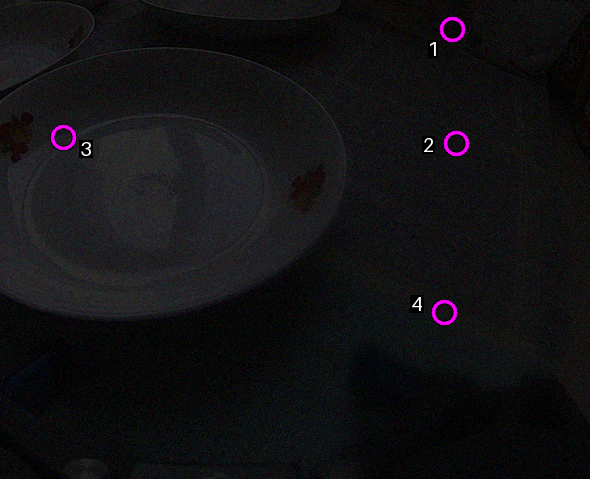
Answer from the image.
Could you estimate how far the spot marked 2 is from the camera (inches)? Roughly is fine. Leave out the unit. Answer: 11
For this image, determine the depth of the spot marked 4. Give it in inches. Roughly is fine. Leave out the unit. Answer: 7
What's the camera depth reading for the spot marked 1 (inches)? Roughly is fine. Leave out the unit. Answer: 17
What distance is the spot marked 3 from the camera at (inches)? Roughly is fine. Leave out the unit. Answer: 8
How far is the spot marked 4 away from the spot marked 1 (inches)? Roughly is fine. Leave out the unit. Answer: 15
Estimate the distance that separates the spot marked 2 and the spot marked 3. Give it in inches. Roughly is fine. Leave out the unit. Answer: 9
